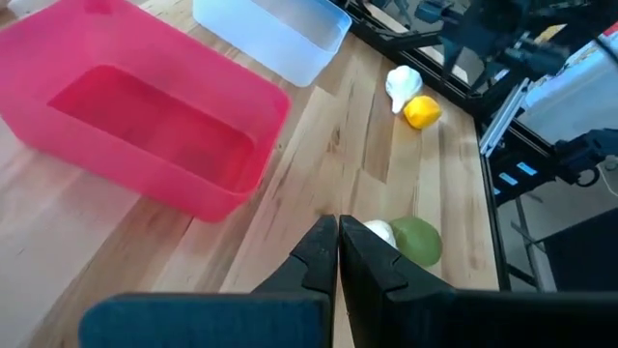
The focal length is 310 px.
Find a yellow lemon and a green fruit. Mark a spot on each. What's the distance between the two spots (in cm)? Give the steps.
Yellow lemon: pixel (421, 111), depth ≈ 46.8 cm
Green fruit: pixel (417, 237), depth ≈ 30.8 cm
Difference in the image plane ≈ 16.8 cm
Depth difference = 46.8 - 30.8 = 16.0 cm
Distance = √(difference in the image plane² + depth difference²) = √(16.8² + 16.0²) = 23.2 cm
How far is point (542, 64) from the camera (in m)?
0.353
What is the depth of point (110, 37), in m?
0.272
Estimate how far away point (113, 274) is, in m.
0.209
